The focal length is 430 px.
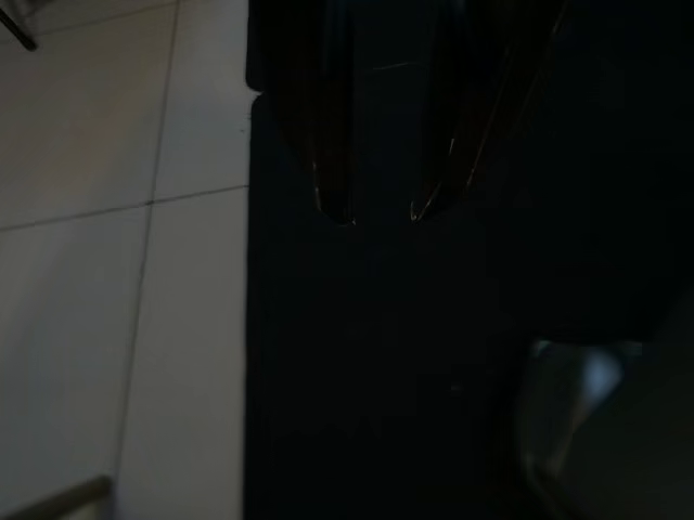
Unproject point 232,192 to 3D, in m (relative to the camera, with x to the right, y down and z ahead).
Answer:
(-0.205, -0.138, 0.803)

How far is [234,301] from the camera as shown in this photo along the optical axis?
0.725 metres

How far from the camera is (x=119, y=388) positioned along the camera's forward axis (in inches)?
28.07

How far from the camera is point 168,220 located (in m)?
0.816

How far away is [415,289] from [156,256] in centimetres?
48.7

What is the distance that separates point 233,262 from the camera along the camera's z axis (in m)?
0.761

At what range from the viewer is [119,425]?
2.244 feet

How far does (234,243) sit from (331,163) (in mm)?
719

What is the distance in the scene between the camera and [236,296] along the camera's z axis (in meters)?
0.728

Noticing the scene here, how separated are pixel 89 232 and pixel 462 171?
93.5 cm

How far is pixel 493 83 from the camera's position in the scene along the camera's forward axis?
0.064 m

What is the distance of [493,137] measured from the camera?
0.072 metres

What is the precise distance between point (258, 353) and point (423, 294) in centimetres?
25.6

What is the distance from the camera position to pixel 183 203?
2.680 ft

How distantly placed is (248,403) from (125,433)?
23.5 cm

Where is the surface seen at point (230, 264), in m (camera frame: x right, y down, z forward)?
(-0.197, -0.002, 0.759)

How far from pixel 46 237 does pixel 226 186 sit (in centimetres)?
37.9

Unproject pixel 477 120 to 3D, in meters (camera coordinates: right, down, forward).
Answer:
(0.022, -0.023, 0.069)
